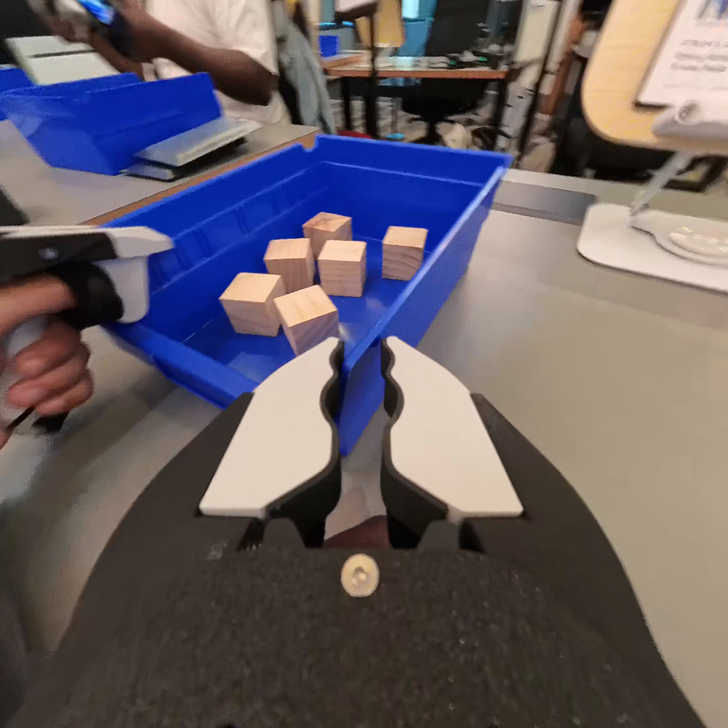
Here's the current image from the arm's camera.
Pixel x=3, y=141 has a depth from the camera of 0.706 metres.
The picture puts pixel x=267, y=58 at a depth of 0.811 metres.
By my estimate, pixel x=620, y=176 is 1.267 metres from the camera.
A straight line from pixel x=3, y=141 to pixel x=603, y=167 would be 1.849 metres long.
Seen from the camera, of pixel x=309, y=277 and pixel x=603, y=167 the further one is pixel x=603, y=167.
